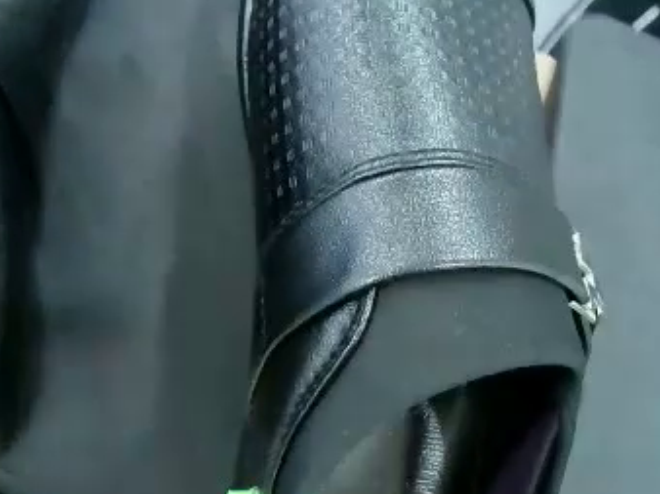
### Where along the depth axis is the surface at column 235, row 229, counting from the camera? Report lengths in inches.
about 9.7 in

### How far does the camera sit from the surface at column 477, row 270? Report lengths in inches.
about 4.7 in

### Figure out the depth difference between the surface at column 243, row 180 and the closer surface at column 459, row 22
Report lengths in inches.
about 3.9 in

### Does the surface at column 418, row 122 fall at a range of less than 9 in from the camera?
yes

